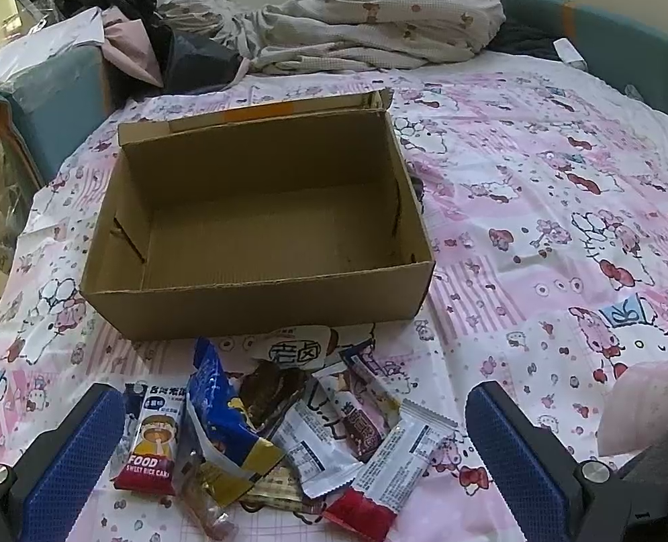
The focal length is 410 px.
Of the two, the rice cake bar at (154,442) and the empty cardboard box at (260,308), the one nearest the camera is the rice cake bar.
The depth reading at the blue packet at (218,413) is 9.4in.
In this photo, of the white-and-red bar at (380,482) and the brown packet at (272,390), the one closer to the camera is the white-and-red bar.
